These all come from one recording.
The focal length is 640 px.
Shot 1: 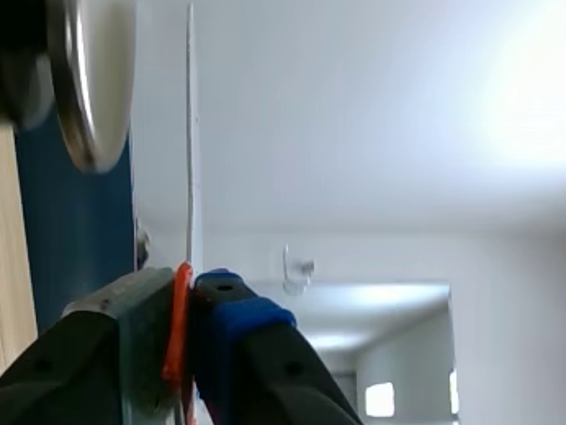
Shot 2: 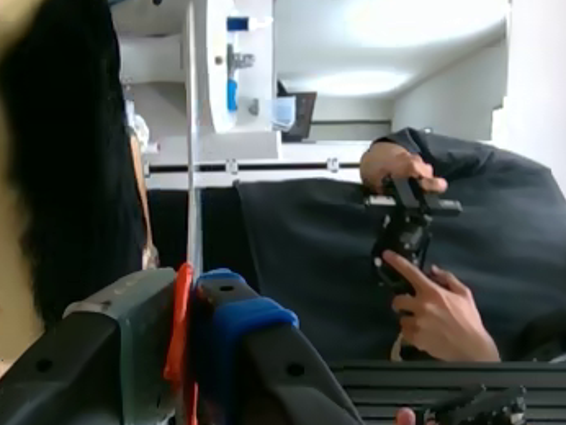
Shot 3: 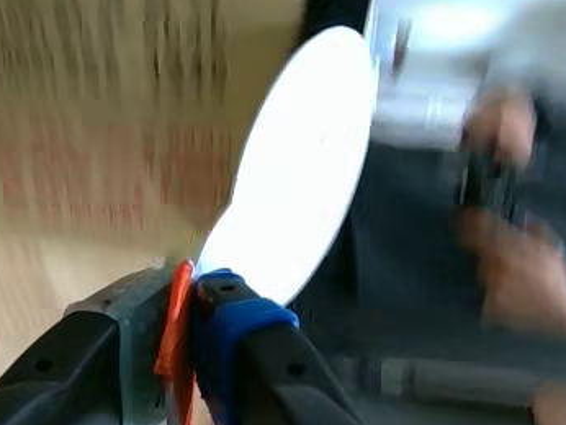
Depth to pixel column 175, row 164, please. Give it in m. It's roughly 0.17 m from the lens.
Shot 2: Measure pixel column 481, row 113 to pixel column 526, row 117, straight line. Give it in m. My estimate is 0.20 m.
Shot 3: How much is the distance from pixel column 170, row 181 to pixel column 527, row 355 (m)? Roughly 0.74 m.
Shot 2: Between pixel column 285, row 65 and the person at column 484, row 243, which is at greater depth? Pixel column 285, row 65 is the farther one.
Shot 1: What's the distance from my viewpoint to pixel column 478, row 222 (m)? It's about 2.74 m away.
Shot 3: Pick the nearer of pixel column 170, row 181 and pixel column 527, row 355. Pixel column 170, row 181, it seems.
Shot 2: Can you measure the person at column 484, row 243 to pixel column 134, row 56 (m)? Around 1.68 m, point to point.
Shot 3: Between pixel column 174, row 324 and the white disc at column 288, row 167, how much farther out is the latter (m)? Around 0.06 m deeper.
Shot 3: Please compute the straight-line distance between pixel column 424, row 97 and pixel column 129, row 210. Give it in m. About 2.65 m.
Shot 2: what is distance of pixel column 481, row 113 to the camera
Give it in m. Roughly 2.77 m.
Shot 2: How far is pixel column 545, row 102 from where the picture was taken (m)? It's 2.62 m away.
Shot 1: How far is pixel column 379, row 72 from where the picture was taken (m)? Looks like 1.74 m.
